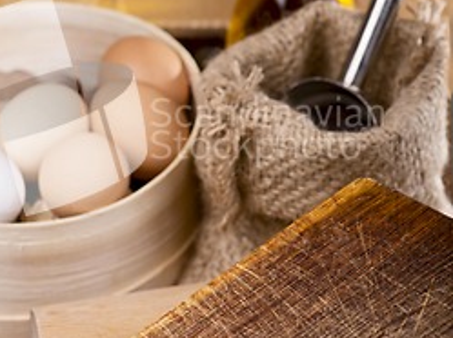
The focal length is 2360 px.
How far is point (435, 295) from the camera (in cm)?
109.8
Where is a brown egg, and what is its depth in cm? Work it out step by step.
Position in the image: (140, 126)
Edge pixels: (99, 88), (175, 155)
Size in pixels = √((175 - 99)² + (155 - 88)²) = 101 px
Actual size ≈ 5.5 cm
Depth = focal length × actual size / size in pixels = 2360 × 5.5 / 101 = 128.5 cm
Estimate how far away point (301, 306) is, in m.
1.094
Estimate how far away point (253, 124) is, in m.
1.223
